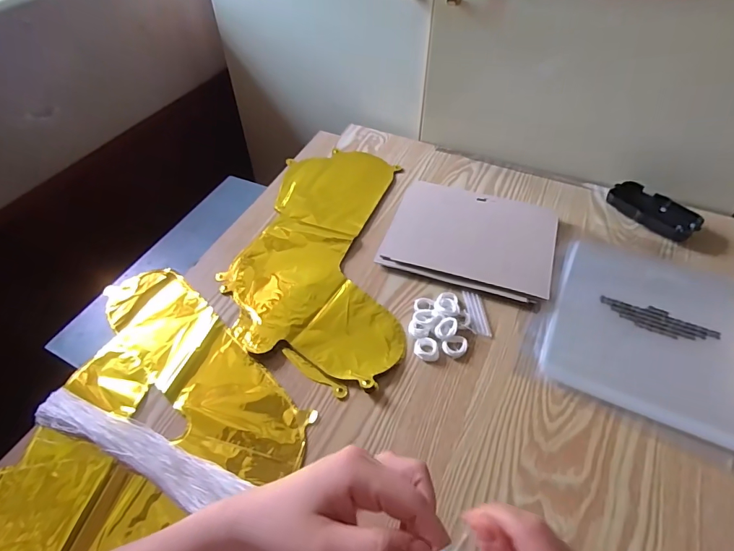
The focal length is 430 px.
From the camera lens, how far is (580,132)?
676 millimetres

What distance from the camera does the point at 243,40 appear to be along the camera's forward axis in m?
0.889

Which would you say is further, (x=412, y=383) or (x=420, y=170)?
(x=420, y=170)

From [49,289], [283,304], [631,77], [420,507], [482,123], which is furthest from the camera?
[49,289]

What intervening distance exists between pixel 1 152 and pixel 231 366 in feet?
2.016

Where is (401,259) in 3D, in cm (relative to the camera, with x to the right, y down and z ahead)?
(4.3, -2.1, 58.0)

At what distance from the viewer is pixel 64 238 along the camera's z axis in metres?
0.868

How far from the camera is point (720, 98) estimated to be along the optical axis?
0.591 m

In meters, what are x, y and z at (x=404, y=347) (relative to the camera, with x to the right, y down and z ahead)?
(0.041, 0.084, 0.503)

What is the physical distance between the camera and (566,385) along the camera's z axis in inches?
18.89

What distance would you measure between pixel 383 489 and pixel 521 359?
32.6 centimetres

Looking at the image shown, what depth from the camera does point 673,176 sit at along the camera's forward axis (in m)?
0.665

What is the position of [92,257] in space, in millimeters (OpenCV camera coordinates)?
(-648, -43, 935)

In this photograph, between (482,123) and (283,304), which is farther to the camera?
(482,123)

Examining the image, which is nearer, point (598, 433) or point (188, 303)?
point (598, 433)

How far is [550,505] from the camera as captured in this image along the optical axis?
403 mm

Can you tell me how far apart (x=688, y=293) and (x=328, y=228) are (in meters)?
0.454

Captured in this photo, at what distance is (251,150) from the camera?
107.4cm

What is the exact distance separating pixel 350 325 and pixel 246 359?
13.0 centimetres

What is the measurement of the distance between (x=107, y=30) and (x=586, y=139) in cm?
94.7

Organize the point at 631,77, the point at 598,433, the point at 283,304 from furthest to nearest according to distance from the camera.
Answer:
the point at 631,77 > the point at 283,304 > the point at 598,433

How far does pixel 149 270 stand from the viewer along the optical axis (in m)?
0.610

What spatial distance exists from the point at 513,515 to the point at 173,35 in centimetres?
114.8
